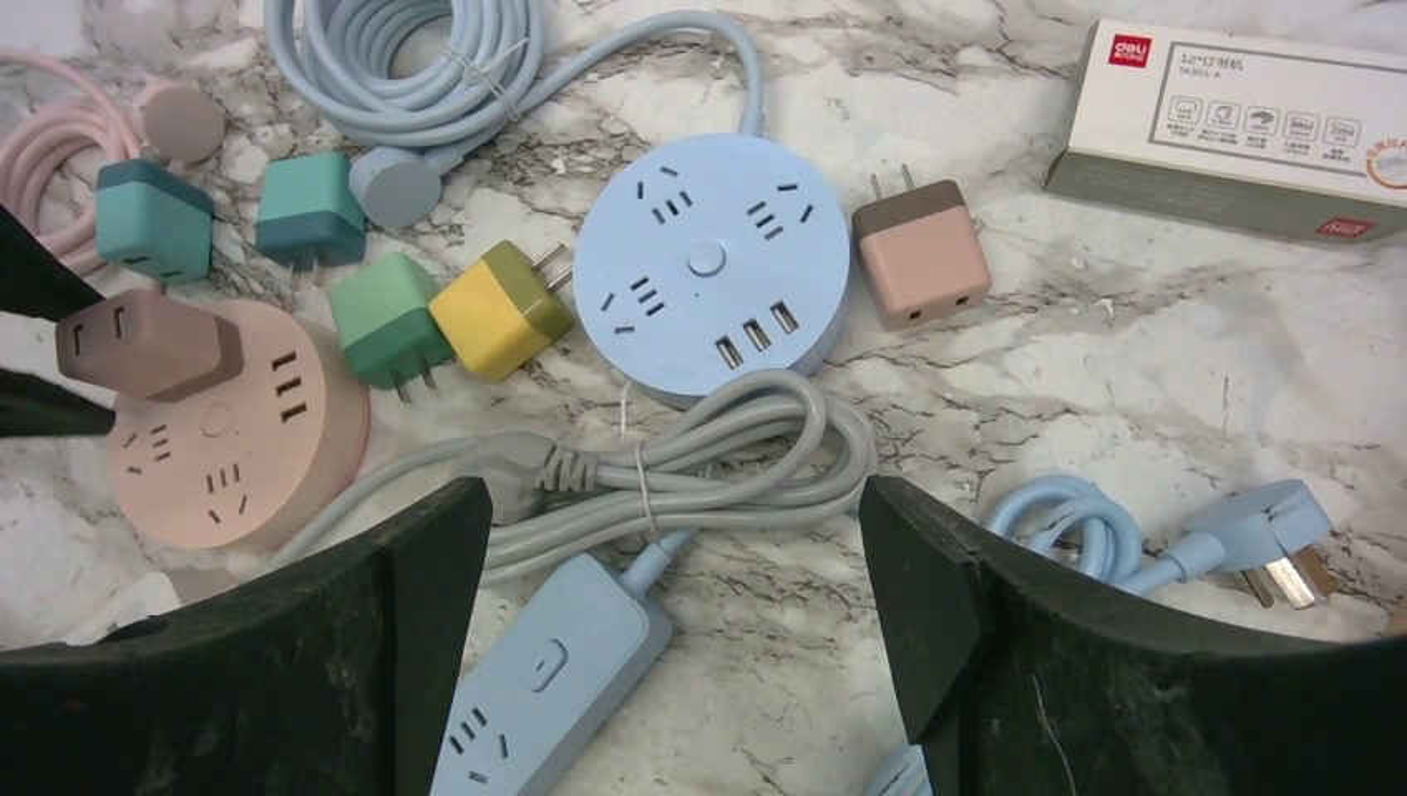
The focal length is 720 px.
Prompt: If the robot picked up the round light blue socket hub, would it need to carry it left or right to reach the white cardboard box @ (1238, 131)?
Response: right

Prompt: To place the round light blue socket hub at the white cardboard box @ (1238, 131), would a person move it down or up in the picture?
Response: up

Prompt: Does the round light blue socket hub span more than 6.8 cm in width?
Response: yep

